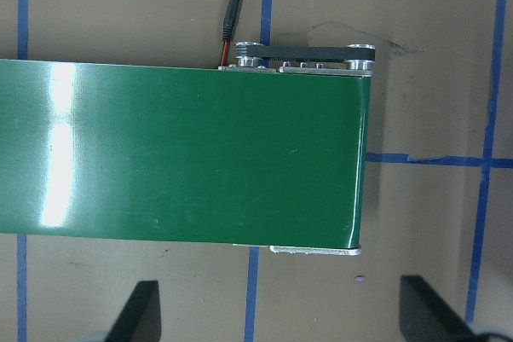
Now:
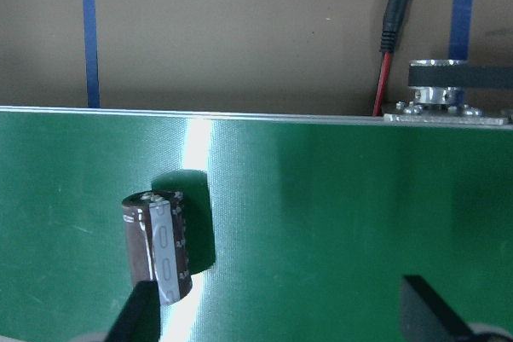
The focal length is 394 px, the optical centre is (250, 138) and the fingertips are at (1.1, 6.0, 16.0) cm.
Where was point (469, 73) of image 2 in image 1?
[264, 49]
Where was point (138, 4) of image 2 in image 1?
out of view
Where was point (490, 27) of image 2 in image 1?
[280, 31]
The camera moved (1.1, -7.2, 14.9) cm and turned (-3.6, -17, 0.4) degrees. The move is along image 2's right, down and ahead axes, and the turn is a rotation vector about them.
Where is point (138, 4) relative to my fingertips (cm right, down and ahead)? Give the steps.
Same point in image 1: out of view, so can't triangulate
Depth by eye: about 27.3 cm
Right of the camera = (x - centre x) * depth / focal length = (138 - 250) * 27.3 / 394 = -7.8 cm
Down from the camera = (y - centre y) * depth / focal length = (4 - 138) * 27.3 / 394 = -9.3 cm
From the fingertips = (right, down, depth) - fingertips = (-7.8, -9.3, 27.3) - (1.1, 6.0, 16.0) = (-8.9, -15.3, 11.3) cm
Between the fingers? no
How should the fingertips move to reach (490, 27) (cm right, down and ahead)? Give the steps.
Same point in image 1: (280, 31)
Lens distortion: small
Without the rotation = (280, 31) rotated by (3.6, 17, -0.4) degrees = (405, -6)
Disparity in x = 405 - 490 = -85 px
Pixels from centre = 405 - 250 = 155 px
Depth = (focal length * move right - pixels from centre * move ahead) / disparity = (394 * 1.1 - 155 * 14.9) / (-85) = (433.4 - 2309.5) / (-85) = -1876.1 / (-85) = 22.1 cm
Right of the camera = (x - centre x) * depth / focal length = (490 - 250) * 22.1 / 394 = 13.5 cm
Down from the camera = (y - centre y) * depth / focal length = (27 - 138) * 22.1 / 394 = -6.2 cm
From the fingertips = (right, down, depth) - fingertips = (13.5, -6.2, 22.1) - (1.1, 6.0, 16.0) = (12.4, -12.2, 6.1) cm
Between the fingers? no
